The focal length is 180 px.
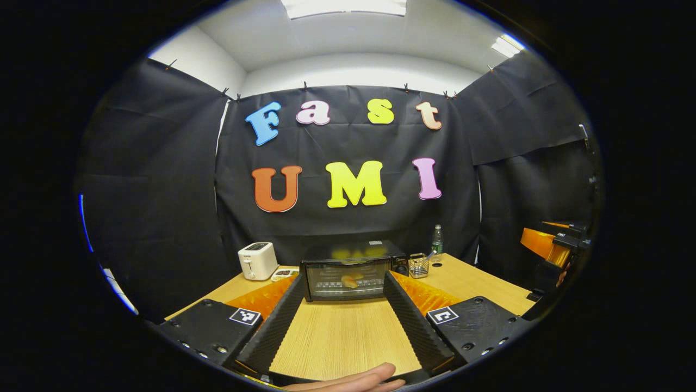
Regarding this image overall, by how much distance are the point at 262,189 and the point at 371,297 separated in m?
0.819

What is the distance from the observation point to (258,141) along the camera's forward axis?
3.027 feet

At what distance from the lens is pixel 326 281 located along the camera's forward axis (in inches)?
18.11

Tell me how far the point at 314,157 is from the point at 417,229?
0.754 metres

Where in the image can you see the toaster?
(258, 260)

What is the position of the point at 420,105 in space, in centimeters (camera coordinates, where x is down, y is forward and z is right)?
(-76.6, 98.9, 53.0)

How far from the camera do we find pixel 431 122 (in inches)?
38.60

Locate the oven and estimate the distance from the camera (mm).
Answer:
(348,270), 467 mm

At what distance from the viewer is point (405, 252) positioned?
916 mm

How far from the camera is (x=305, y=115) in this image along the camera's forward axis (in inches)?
37.76

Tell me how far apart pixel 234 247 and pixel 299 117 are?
99.7 cm

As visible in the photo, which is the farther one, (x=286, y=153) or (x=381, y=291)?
(x=286, y=153)

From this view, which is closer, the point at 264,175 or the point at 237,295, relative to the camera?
the point at 237,295

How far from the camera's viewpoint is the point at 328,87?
97.4 cm

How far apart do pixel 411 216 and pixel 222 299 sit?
3.294 ft

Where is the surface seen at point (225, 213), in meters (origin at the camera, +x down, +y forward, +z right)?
(0.090, 0.860, -0.718)

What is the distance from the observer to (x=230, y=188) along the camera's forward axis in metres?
0.857

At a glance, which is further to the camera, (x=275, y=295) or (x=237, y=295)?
(x=237, y=295)

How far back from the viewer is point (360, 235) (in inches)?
35.90
